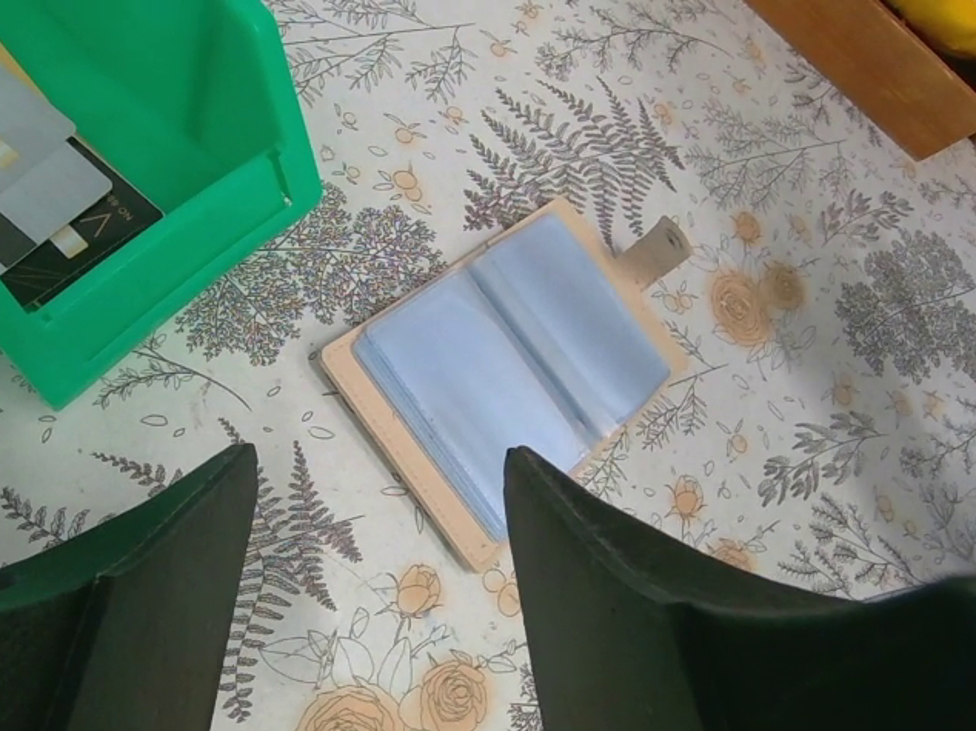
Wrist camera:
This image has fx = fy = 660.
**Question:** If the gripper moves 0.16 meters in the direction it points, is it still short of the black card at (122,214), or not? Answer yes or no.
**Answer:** No

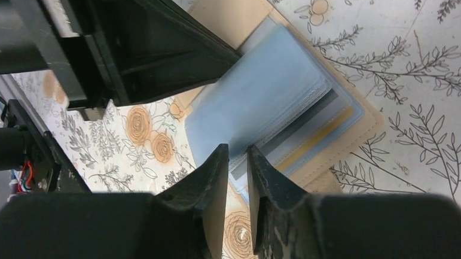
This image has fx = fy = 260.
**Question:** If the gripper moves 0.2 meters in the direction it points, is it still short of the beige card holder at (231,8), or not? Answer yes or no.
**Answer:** No

